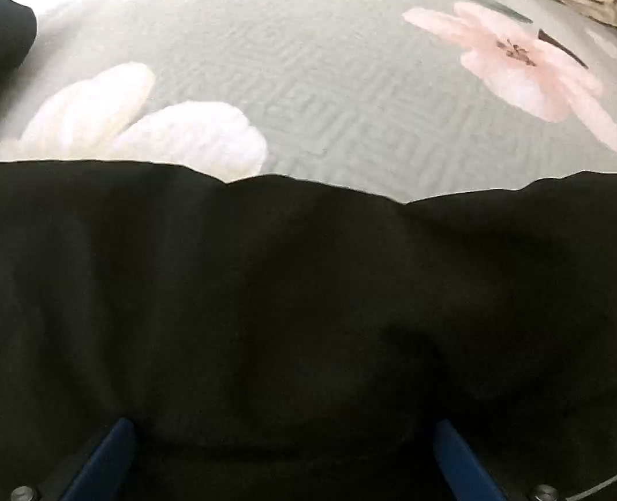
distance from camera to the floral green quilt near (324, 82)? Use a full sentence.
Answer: The scene depth at the floral green quilt near (324, 82) is 0.170 meters.
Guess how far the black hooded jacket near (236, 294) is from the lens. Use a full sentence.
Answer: The black hooded jacket near (236, 294) sits 0.104 meters from the camera.
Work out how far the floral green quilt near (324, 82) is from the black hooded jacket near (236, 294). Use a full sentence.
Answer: The estimated distance from the black hooded jacket near (236, 294) to the floral green quilt near (324, 82) is 0.124 meters.
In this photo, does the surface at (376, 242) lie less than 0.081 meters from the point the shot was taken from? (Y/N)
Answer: N.
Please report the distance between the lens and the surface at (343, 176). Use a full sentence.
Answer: The surface at (343, 176) lies at roughly 0.141 meters from the camera.
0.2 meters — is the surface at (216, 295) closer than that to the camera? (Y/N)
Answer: Y.
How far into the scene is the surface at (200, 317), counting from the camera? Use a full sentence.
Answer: The surface at (200, 317) appears at a camera distance of 0.101 meters.
